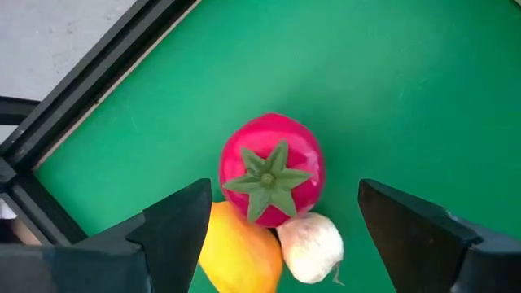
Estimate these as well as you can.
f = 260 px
Prompt: What's the range from the camera to the lemon? In centimetres, please.
Response: 16.6 cm

Prompt: From the wrist camera view, is the garlic bulb on the gripper's left side?
Response: no

Prompt: How far is the lemon laterally from where the fingertips are? In centimetres, please.
Response: 2.4 cm to the left

Prompt: In the direction the gripper is pointing, how far off is the garlic bulb? In centimetres, please.
Response: 4.0 cm

